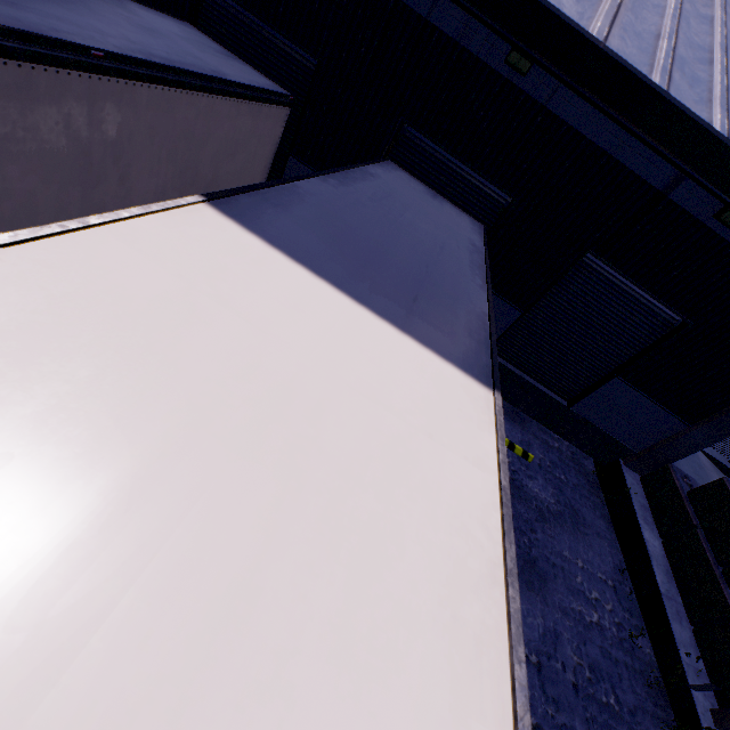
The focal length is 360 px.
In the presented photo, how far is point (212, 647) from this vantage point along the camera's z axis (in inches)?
38.9

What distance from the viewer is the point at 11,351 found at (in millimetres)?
1265

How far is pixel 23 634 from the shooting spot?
33.1 inches

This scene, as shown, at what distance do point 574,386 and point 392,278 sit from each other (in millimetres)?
9021

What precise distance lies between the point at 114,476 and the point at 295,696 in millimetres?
837

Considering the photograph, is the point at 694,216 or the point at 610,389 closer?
the point at 694,216

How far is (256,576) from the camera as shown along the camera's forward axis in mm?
1158

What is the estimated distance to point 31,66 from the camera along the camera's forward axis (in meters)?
3.34

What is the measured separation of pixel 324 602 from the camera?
3.95ft

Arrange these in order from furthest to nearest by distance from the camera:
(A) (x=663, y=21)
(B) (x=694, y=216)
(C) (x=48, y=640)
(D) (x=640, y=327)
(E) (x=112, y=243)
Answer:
(D) (x=640, y=327)
(B) (x=694, y=216)
(A) (x=663, y=21)
(E) (x=112, y=243)
(C) (x=48, y=640)

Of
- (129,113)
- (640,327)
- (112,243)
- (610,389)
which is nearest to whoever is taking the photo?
(112,243)

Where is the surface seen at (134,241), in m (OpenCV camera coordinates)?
(-1.26, -0.67, 1.99)

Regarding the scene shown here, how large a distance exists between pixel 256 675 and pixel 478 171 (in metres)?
8.93

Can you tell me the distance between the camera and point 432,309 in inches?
135

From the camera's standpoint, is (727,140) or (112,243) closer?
(112,243)

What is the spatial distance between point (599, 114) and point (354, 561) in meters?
8.84

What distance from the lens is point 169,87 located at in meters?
4.80

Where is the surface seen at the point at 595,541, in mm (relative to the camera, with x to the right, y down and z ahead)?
(5769, 4402, 9117)

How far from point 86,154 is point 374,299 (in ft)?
13.5

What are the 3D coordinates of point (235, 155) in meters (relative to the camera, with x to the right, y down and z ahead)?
(-2.52, -4.07, 7.11)

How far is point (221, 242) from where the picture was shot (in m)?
2.41

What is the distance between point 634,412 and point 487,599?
10.9 m

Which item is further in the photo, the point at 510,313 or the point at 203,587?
the point at 510,313
